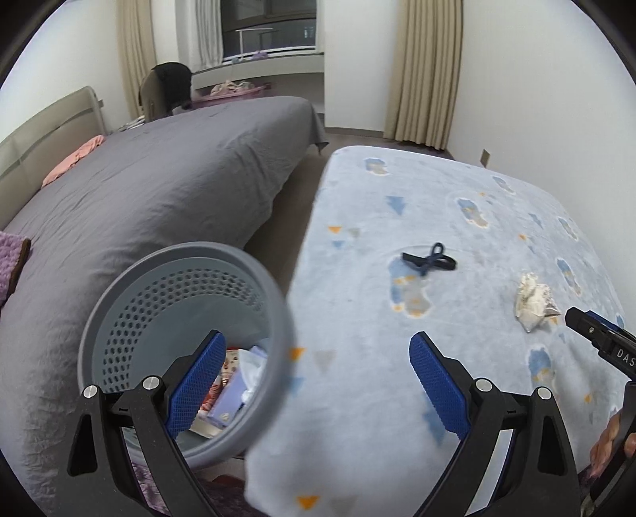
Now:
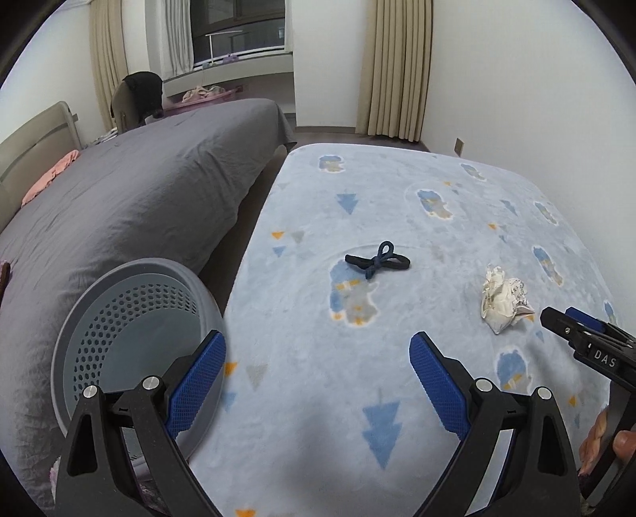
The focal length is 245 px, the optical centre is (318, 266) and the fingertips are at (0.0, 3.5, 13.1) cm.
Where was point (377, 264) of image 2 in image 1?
[430, 263]
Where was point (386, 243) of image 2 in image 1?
[438, 244]
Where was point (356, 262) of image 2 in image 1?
[412, 260]
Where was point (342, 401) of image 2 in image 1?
[404, 385]
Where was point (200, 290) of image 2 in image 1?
[263, 275]
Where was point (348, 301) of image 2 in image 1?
[406, 294]
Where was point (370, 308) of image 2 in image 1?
[425, 301]
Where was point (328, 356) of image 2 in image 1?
[391, 343]
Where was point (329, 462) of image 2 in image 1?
[392, 444]
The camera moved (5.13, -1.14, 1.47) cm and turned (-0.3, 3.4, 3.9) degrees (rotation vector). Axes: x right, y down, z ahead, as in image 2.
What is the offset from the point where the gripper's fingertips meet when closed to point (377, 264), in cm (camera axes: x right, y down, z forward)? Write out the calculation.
Same point in image 1: (430, 263)
Lens distortion: too large to triangulate
Estimated depth ≈ 25.9 cm
Right of the camera = (x − centre x) × depth / focal length = (377 − 318) × 25.9 / 245 = 6.2 cm
Down from the camera = (y − centre y) × depth / focal length = (264 − 266) × 25.9 / 245 = -0.2 cm
From the fingertips = (right, down, depth) − fingertips = (6.2, -0.2, 25.9) − (0.0, 3.5, 13.1) = (6.2, -3.7, 12.8) cm
Would closing now pinch that exact spot? no
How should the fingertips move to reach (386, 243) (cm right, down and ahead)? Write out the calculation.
Same point in image 1: (438, 244)
Lens distortion: too large to triangulate
Estimated depth ≈ 26.3 cm
Right of the camera ≈ 7.4 cm
Down from the camera ≈ -2.6 cm
From the fingertips = (right, down, depth) − fingertips = (7.4, -2.6, 26.3) − (0.0, 3.5, 13.1) = (7.4, -6.1, 13.2) cm
Would closing now pinch that exact spot? no
